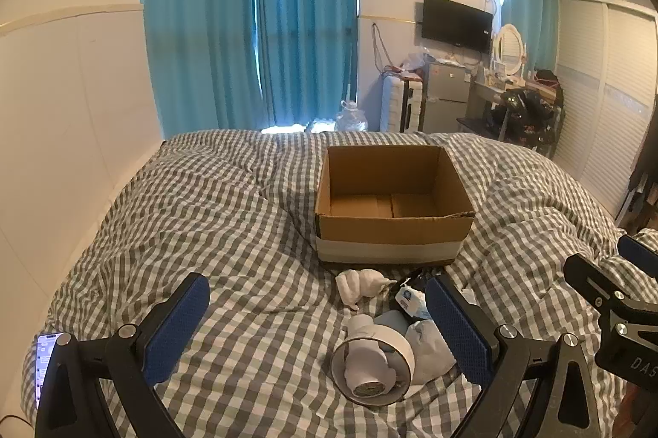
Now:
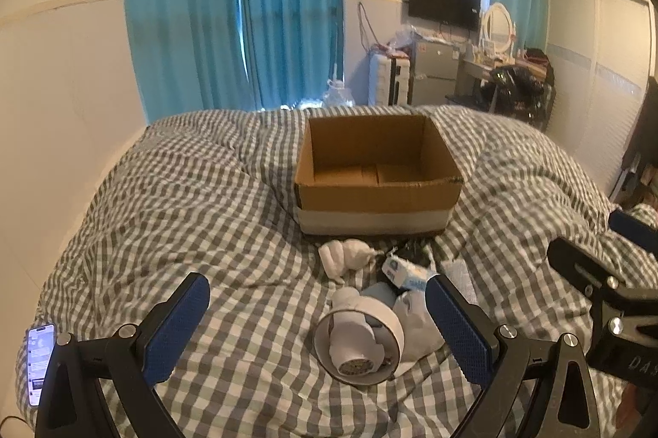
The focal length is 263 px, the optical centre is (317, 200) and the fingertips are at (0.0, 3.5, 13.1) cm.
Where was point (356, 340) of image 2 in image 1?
[370, 365]
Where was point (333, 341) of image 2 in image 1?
[348, 366]
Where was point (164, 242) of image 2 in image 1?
[185, 265]
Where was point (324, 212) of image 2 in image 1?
[342, 242]
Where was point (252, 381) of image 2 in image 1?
[275, 401]
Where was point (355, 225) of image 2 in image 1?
[370, 255]
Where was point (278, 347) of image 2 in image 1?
[298, 371]
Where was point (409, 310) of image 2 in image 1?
[421, 338]
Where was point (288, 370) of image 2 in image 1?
[307, 392]
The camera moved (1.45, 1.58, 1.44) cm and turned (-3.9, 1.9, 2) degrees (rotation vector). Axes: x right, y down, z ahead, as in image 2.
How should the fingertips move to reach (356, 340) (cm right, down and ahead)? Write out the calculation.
In image 1: (370, 365)
Lens distortion: too large to triangulate
Estimated depth ≈ 21.2 cm
Right of the camera ≈ 3.6 cm
Down from the camera ≈ 12.7 cm
From the fingertips = (right, down, depth) − fingertips = (3.6, 12.7, 21.2) − (0.0, 3.5, 13.1) = (3.6, 9.2, 8.1) cm
Between the fingers? no
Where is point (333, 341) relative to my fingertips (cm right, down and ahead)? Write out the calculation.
In image 1: (348, 366)
Lens distortion: too large to triangulate
Estimated depth ≈ 22.4 cm
Right of the camera ≈ 1.5 cm
Down from the camera ≈ 13.4 cm
From the fingertips = (right, down, depth) − fingertips = (1.5, 13.4, 22.4) − (0.0, 3.5, 13.1) = (1.5, 9.9, 9.3) cm
Between the fingers? no
